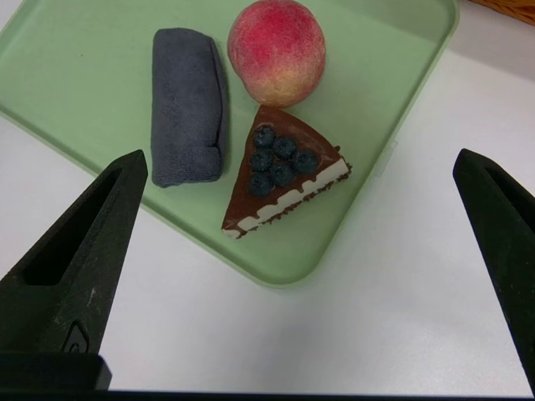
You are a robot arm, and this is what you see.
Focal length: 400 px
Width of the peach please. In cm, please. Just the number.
6.6

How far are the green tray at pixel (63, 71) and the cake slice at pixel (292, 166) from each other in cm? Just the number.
25.7

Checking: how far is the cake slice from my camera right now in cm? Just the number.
26.2

